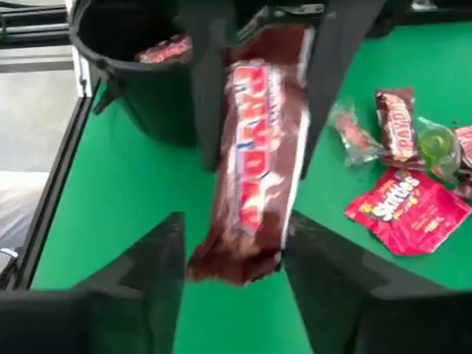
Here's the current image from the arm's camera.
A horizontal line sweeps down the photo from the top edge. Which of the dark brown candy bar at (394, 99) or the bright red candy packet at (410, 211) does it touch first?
The dark brown candy bar

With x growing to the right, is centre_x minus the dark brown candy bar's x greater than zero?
No

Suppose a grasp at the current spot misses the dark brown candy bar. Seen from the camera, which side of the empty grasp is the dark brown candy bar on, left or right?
Right

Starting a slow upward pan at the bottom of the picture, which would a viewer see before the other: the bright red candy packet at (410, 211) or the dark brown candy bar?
The bright red candy packet

